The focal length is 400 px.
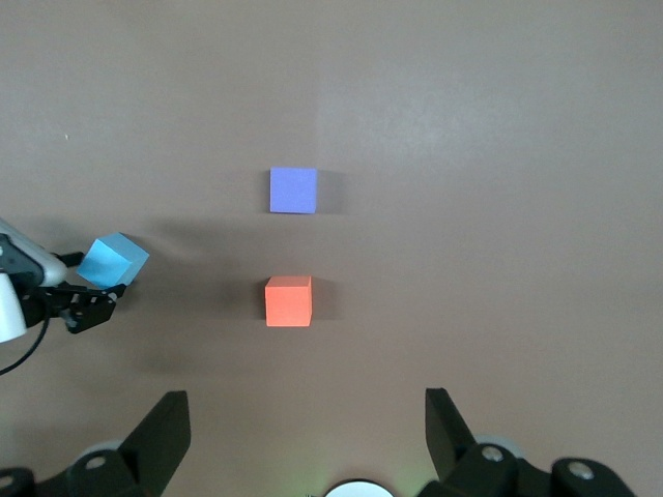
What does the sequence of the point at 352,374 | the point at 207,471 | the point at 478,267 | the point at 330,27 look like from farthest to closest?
the point at 207,471 → the point at 352,374 → the point at 478,267 → the point at 330,27

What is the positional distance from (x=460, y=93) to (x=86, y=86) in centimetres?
53.6

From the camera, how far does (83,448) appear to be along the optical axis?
2.291 ft

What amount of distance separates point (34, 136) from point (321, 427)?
0.638 metres

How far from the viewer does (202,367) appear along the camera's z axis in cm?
66.1

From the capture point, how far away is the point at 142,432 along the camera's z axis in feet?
0.387

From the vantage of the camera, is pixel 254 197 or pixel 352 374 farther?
pixel 352 374

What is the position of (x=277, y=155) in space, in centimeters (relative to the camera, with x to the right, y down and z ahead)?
(-8.4, -13.8, 58.8)

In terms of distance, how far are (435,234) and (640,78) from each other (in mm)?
355

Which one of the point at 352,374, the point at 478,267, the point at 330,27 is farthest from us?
the point at 352,374

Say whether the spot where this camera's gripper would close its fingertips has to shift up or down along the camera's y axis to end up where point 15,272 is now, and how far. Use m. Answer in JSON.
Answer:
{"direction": "up", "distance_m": 0.036}

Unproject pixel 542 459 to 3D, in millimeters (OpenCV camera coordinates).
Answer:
(359, 361, 685)

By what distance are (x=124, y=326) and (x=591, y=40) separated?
0.815m

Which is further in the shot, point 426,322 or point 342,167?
point 426,322

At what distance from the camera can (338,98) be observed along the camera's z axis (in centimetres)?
57.0

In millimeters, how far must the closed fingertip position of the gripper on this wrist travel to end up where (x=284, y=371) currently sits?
520

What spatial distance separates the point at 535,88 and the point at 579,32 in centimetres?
9.0

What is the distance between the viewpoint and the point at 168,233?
61.5 cm

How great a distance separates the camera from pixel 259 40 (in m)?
0.556

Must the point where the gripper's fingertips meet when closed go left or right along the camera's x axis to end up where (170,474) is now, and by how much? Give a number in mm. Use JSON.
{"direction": "left", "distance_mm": 44}

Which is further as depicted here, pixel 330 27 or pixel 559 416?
pixel 559 416

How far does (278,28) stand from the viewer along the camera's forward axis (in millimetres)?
552

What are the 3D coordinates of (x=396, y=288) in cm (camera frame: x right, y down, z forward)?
(9.7, 6.0, 62.7)

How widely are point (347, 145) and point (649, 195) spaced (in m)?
0.453

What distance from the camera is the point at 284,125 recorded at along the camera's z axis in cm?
57.9

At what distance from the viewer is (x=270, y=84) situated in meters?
0.567

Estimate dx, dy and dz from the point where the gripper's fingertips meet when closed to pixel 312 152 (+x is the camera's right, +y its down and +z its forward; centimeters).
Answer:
(-2.1, -20.2, 42.3)
